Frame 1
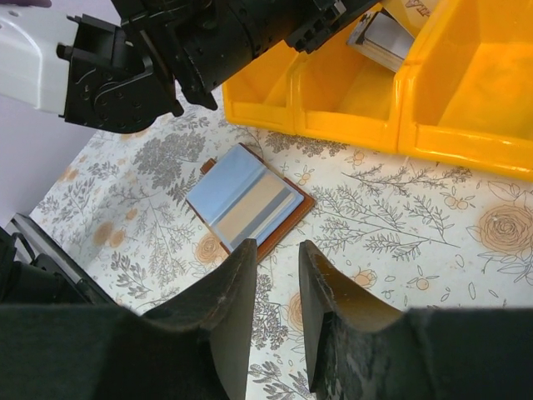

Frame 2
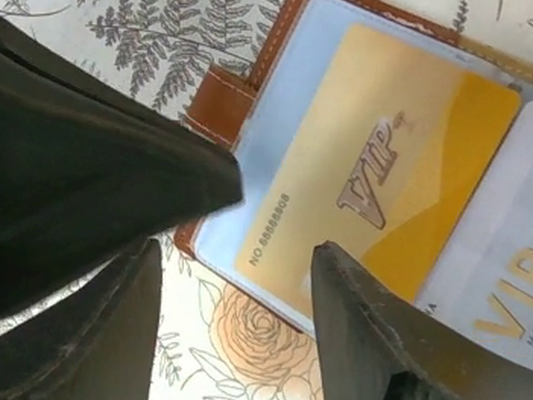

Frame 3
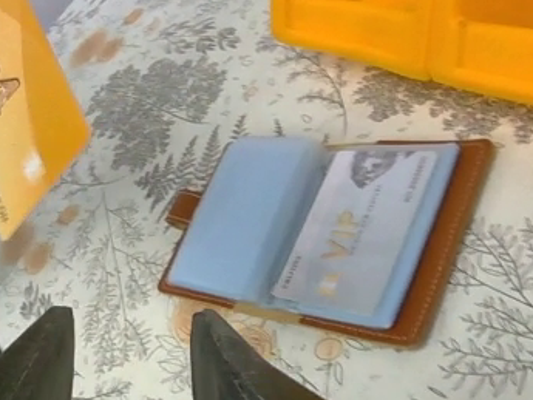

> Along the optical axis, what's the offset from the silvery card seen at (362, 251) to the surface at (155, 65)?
around 22.0 cm
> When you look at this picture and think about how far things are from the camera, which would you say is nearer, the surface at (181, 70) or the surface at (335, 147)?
the surface at (335, 147)
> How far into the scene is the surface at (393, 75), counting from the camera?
around 38.6 cm
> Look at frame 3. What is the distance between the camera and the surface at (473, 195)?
around 31.0 cm
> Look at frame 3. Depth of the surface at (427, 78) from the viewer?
around 33.0 cm
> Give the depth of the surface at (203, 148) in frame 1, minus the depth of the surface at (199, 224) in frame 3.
14.5 cm
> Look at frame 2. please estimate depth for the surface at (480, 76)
around 18.3 cm
